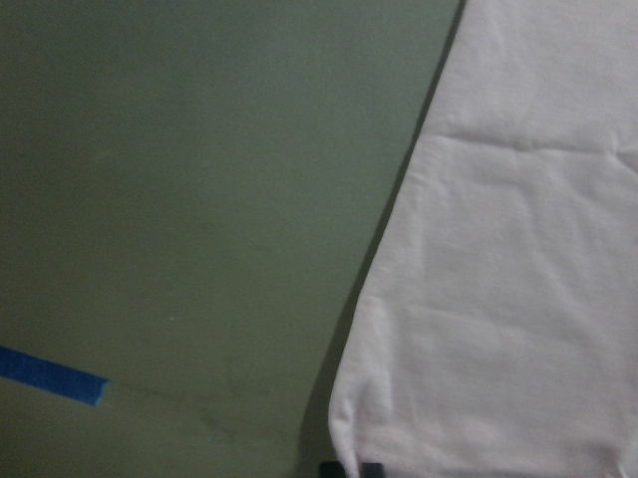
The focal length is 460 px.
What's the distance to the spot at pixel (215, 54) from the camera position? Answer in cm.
16.5 cm

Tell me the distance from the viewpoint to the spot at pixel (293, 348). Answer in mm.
165 mm

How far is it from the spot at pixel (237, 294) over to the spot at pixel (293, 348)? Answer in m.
0.027 m

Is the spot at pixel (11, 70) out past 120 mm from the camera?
yep

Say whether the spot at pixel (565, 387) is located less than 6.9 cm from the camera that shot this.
nope

